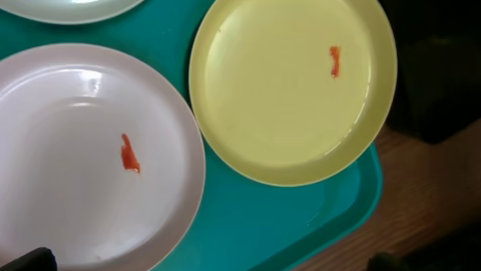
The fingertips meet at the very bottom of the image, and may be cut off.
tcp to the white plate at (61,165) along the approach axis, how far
about 147 mm
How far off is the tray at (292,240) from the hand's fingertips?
about 255 mm
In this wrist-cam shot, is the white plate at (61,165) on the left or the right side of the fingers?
left
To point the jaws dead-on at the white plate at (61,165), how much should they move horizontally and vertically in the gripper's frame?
left by 114 mm, down by 47 mm
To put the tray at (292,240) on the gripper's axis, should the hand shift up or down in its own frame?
down
